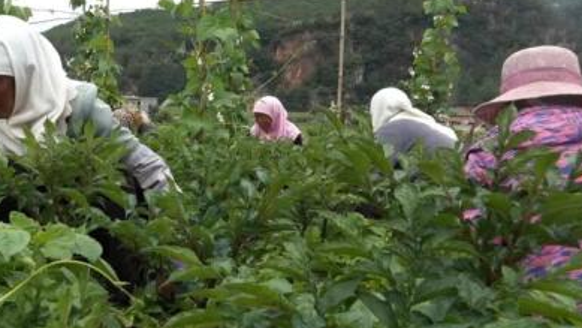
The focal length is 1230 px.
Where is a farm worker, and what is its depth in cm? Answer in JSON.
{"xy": [39, 102], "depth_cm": 327.4}
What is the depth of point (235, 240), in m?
2.34
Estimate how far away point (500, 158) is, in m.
2.02
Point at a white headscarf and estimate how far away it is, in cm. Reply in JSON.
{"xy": [29, 77], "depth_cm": 327.2}
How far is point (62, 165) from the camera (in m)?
2.63
